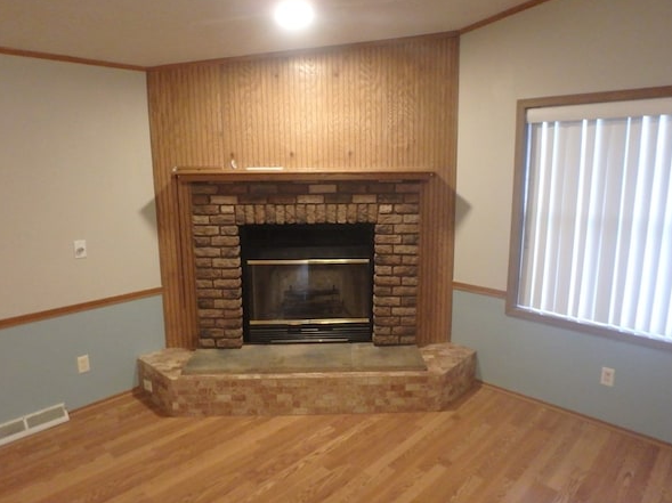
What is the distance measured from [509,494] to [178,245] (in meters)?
2.60

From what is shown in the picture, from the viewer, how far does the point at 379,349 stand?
3135 millimetres

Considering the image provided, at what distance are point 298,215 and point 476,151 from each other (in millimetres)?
1309

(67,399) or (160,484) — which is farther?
(67,399)

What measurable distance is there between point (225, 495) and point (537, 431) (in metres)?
1.82

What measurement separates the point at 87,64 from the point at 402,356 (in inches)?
111

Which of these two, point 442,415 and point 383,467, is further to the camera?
point 442,415

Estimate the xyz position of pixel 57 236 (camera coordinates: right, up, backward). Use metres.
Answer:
(-1.75, 0.09, -2.77)

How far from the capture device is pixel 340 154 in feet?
10.2

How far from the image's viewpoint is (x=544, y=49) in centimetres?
260

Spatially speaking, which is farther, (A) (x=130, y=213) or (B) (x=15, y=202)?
(A) (x=130, y=213)

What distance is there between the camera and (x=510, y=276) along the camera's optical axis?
2.93 meters

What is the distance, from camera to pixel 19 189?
2.60 meters

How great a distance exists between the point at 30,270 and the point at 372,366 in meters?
2.20

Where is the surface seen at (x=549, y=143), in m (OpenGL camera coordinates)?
(1.32, 0.67, -2.67)

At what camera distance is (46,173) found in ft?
8.84

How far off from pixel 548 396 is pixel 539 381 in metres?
0.10

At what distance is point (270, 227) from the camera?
10.3 ft

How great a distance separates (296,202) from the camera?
9.97ft

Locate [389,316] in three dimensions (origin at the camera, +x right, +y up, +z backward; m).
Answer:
(0.39, -0.47, -3.18)

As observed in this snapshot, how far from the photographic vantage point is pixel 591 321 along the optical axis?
103 inches
